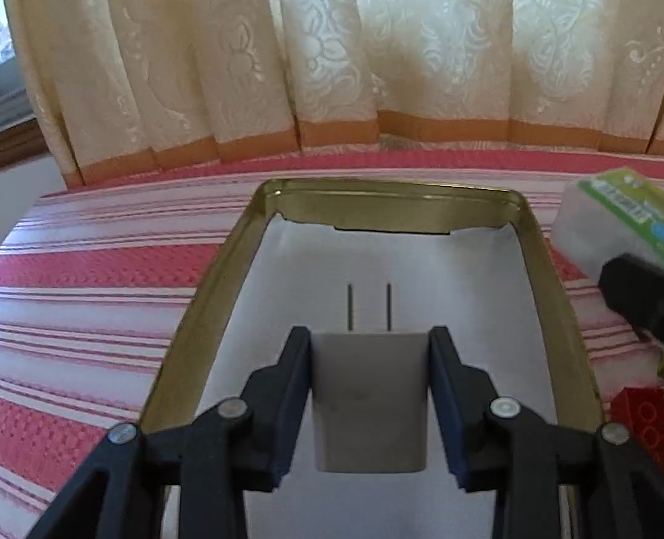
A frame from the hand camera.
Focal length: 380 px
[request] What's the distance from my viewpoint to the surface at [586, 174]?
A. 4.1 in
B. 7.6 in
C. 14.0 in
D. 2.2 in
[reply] C
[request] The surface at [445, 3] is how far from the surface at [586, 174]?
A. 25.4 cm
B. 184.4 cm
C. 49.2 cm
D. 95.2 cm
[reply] A
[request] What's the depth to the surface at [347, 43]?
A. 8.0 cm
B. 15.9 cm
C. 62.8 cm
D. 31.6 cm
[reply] D
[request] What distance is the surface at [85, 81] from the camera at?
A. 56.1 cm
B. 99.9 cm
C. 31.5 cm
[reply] C
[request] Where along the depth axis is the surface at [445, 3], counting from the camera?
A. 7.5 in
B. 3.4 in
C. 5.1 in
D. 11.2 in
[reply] D
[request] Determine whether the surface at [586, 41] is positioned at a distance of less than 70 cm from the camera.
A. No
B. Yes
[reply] B
